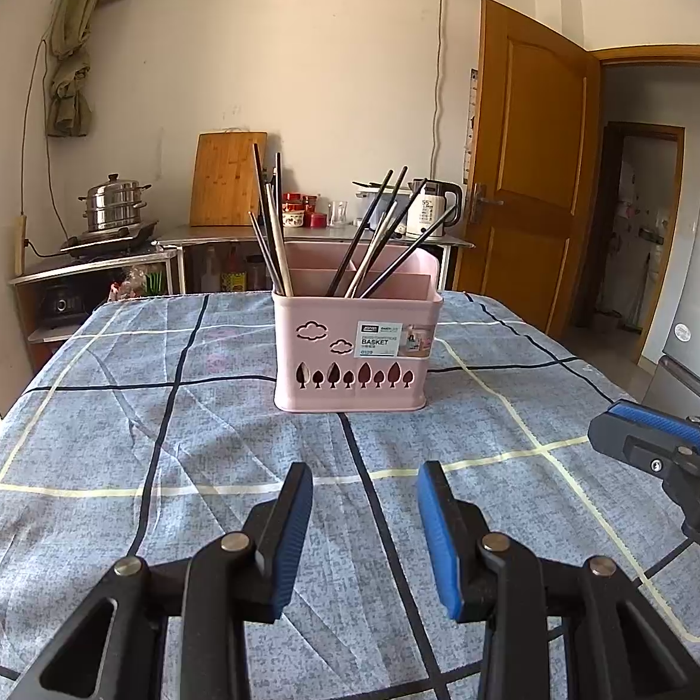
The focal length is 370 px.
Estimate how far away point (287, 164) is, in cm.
143.1
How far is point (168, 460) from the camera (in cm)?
25.4
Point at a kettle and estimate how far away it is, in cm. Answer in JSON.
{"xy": [429, 205], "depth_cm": 125.6}
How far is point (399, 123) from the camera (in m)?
1.447
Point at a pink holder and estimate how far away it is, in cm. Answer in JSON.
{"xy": [343, 353], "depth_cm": 32.0}
